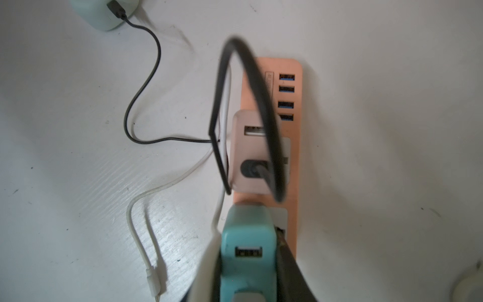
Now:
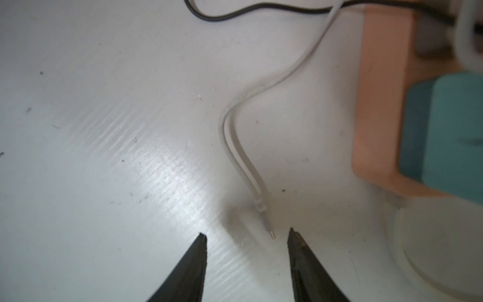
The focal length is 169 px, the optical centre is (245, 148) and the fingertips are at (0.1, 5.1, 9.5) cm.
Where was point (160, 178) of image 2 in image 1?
[90, 244]
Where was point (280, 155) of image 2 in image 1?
[177, 232]
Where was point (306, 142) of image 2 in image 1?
[197, 223]
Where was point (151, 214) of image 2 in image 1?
[78, 273]
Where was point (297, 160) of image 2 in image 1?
[190, 236]
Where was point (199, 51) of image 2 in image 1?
[131, 160]
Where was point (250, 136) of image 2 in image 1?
[158, 216]
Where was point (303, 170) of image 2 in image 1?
[194, 244]
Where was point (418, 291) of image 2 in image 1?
out of view
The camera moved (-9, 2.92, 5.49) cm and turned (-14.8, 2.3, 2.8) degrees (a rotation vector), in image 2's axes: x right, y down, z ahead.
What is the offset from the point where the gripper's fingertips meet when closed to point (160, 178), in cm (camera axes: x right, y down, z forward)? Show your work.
Same point in image 1: (90, 244)
Lens distortion: small
Without the rotation = (90, 244) rotated by (14.8, -2.3, -2.8) degrees = (99, 202)
Disparity in x = 99 − 160 = -61 px
Pixels from centre = 99 − 245 = -146 px
Depth = (focal length × move right − pixels from centre × move ahead) ÷ disparity = (169 × (-9) − (-146) × 5.49) ÷ (-61) = (-1521 − (-801.54)) ÷ (-61) = -719.46 ÷ (-61) = 11.8 cm
Right of the camera = (x − centre x) × depth ÷ focal length = (160 − 245) × 11.8 ÷ 169 = -5.9 cm
Down from the camera = (y − centre y) × depth ÷ focal length = (178 − 148) × 11.8 ÷ 169 = 2.1 cm
Offset = (right, down, depth) − fingertips = (-5.9, 2.1, 11.8) − (0.1, 5.1, 9.5) = (-6.0, -3.0, 2.3) cm
Between the fingers? no
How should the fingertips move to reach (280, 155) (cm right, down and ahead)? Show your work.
Same point in image 1: (177, 232)
Lens distortion: small
Without the rotation = (177, 232) rotated by (14.8, -2.3, -2.8) degrees = (178, 187)
Disparity in x = 178 − 280 = -102 px
Pixels from centre = 178 − 245 = -67 px
Depth = (focal length × move right − pixels from centre × move ahead) ÷ disparity = (169 × (-9) − (-67) × 5.49) ÷ (-102) = (-1521 − (-367.83)) ÷ (-102) = -1153.17 ÷ (-102) = 11.3 cm
Right of the camera = (x − centre x) × depth ÷ focal length = (280 − 245) × 11.3 ÷ 169 = 2.3 cm
Down from the camera = (y − centre y) × depth ÷ focal length = (155 − 148) × 11.3 ÷ 169 = 0.5 cm
Offset = (right, down, depth) − fingertips = (2.3, 0.5, 11.3) − (0.1, 5.1, 9.5) = (2.2, -4.6, 1.8) cm
Between the fingers? no
